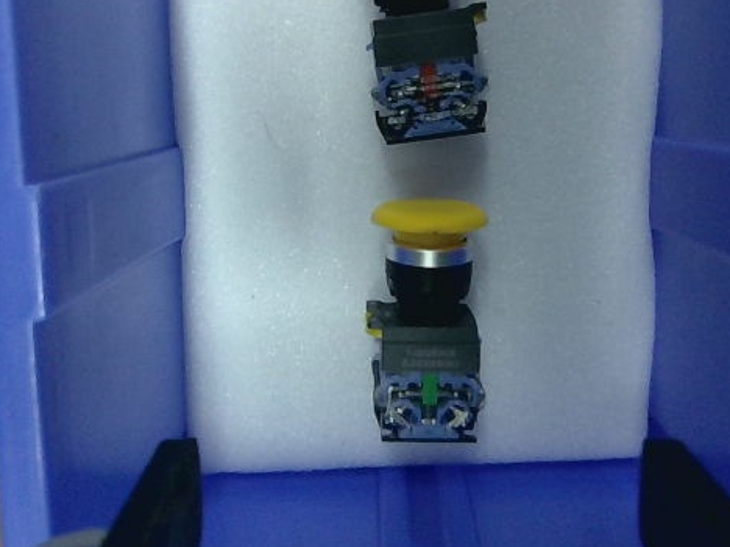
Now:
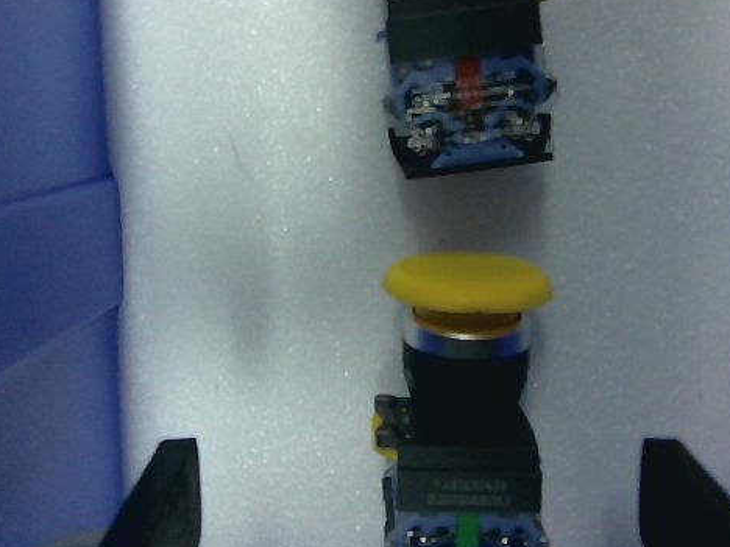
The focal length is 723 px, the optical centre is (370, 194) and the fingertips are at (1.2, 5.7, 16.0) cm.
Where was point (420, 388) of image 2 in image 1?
[397, 288]
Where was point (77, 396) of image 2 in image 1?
[156, 301]
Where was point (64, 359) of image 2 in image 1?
[145, 276]
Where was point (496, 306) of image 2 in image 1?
[446, 228]
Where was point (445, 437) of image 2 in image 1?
[414, 320]
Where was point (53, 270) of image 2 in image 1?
[142, 211]
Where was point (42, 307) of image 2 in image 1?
[130, 239]
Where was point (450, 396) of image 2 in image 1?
[418, 293]
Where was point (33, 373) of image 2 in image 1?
[124, 285]
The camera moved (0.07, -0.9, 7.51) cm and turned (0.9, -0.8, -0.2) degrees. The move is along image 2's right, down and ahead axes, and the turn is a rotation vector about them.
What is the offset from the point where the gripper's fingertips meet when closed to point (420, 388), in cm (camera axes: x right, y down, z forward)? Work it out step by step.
Match in image 1: (397, 288)
Lens distortion: small
Without the rotation = (397, 288) rotated by (-0.9, 0.8, 0.2) degrees = (407, 300)
Disparity in y = 300 - 388 = -88 px
Pixels from centre = 300 - 194 = 106 px
Depth = (focal length × move down - pixels from centre × move ahead) / disparity = (723 × (-0.9) - 106 × 7.51) / (-88) = (-650.7 - 796.06) / (-88) = -1446.76 / (-88) = 16.4 cm
Right of the camera = (x - centre x) × depth / focal length = (420 - 370) × 16.4 / 723 = 1.1 cm
Down from the camera = (y - centre y) × depth / focal length = (388 - 194) × 16.4 / 723 = 4.4 cm
Offset = (right, down, depth) - fingertips = (1.1, 4.4, 16.4) - (1.2, 5.7, 16.0) = (-0.1, -1.3, 0.4) cm
Would the fingertips close on that exact spot? maybe
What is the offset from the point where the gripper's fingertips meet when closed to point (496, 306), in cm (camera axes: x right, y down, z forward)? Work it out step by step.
Match in image 1: (446, 228)
Lens distortion: small
Without the rotation = (446, 228) rotated by (-0.9, 0.8, 0.2) degrees = (456, 240)
Disparity in y = 240 - 306 = -66 px
Pixels from centre = 240 - 194 = 46 px
Depth = (focal length × move down - pixels from centre × move ahead) / disparity = (723 × (-0.9) - 46 × 7.51) / (-66) = (-650.7 - 345.46) / (-66) = -996.16 / (-66) = 15.1 cm
Right of the camera = (x - centre x) × depth / focal length = (496 - 370) × 15.1 / 723 = 2.6 cm
Down from the camera = (y - centre y) × depth / focal length = (306 - 194) × 15.1 / 723 = 2.3 cm
Offset = (right, down, depth) - fingertips = (2.6, 2.3, 15.1) - (1.2, 5.7, 16.0) = (1.4, -3.4, -0.9) cm
Would the fingertips close on that exact spot? no
